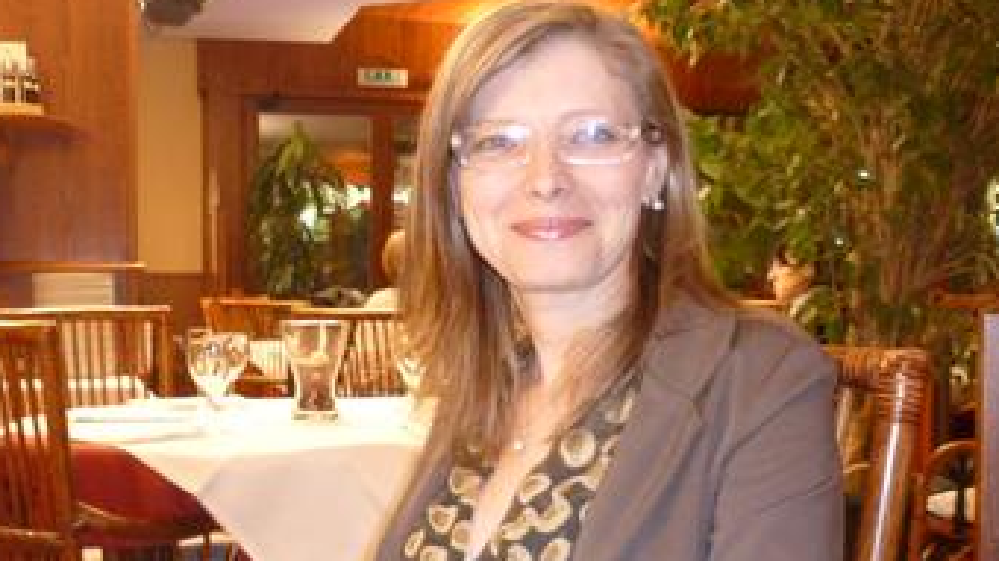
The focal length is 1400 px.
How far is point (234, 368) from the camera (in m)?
3.068
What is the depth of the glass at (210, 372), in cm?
300.7
